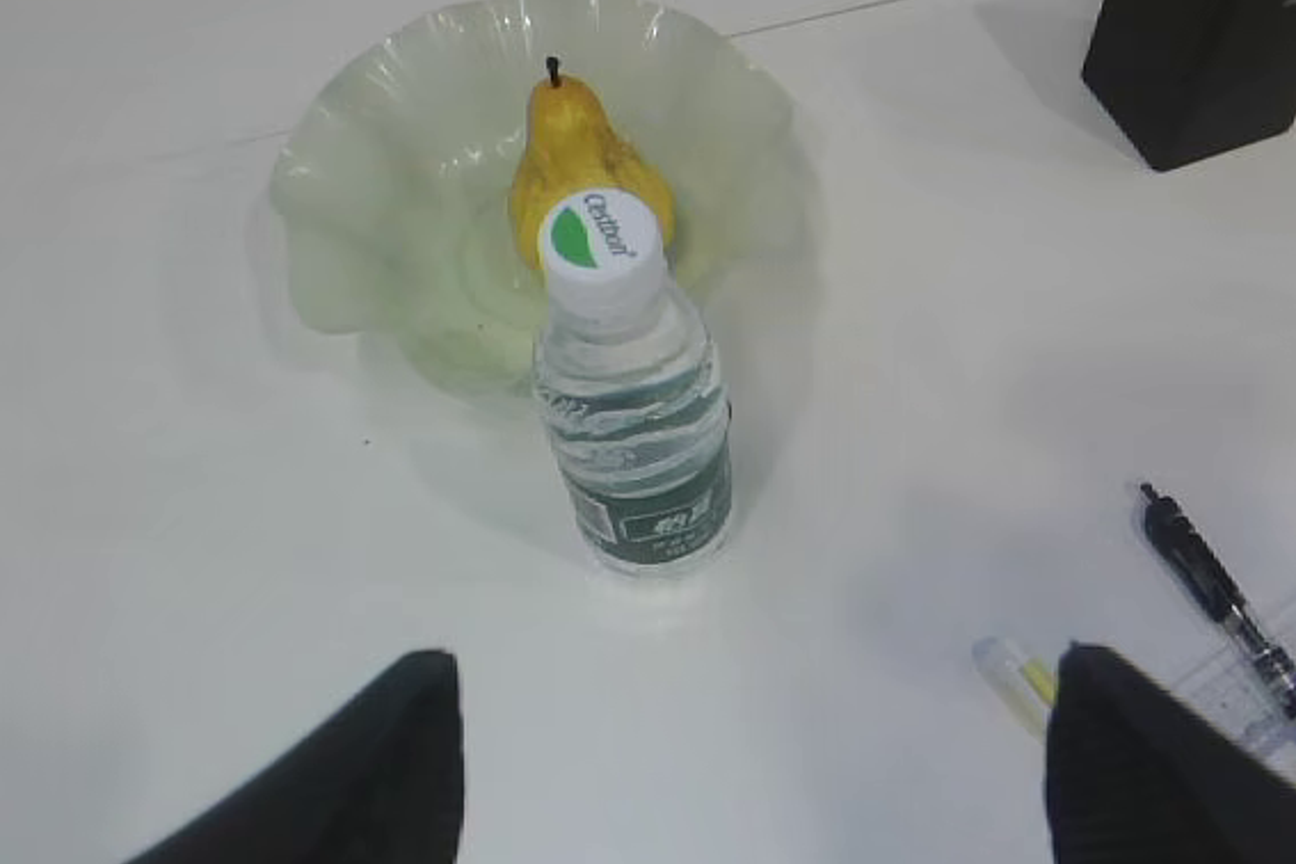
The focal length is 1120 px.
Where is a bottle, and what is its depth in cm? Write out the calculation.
Pixel: (627, 373)
Endpoints: (540, 410), (715, 352)
Size in pixels = √((715 - 540)² + (410 - 352)²) = 184 px
True size ≈ 5.5 cm
Distance from the camera = focal length × true size / size in pixels = 1120 × 5.5 / 184 = 33.5 cm
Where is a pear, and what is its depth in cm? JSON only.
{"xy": [577, 152], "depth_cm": 44.2}
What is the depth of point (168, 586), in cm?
43.5
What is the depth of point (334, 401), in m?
0.475
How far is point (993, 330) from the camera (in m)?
0.484
